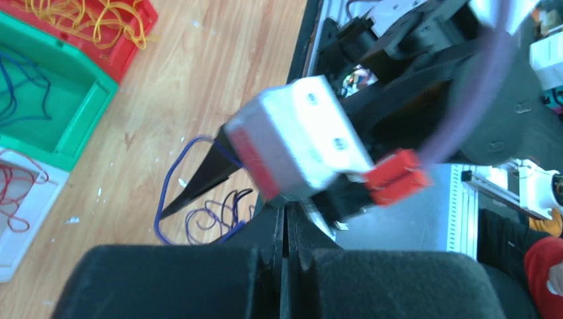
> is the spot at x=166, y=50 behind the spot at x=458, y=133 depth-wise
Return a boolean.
true
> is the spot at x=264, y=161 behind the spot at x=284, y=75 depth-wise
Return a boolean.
false
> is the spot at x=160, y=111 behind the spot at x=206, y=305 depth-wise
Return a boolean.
true
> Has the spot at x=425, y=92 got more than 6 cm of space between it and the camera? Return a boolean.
true
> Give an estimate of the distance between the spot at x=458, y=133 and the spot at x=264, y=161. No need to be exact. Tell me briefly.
The estimated distance from the spot at x=264, y=161 to the spot at x=458, y=133 is 8 cm.
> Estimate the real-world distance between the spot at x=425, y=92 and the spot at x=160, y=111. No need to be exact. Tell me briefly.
The estimated distance from the spot at x=160, y=111 to the spot at x=425, y=92 is 37 cm.
